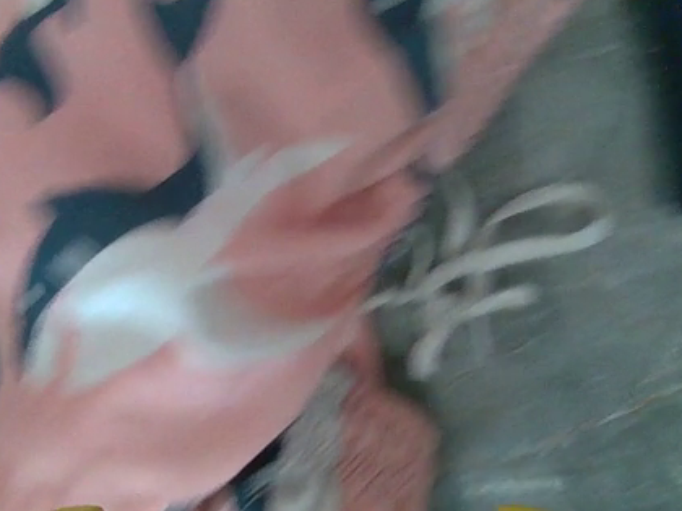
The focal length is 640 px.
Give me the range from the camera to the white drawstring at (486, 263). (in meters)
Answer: 0.194
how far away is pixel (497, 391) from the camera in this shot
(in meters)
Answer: 0.200
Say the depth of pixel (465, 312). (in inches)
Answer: 7.8
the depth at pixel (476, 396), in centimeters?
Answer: 20.2
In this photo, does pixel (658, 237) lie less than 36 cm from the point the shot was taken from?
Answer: yes
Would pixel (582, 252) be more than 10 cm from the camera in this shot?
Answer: yes
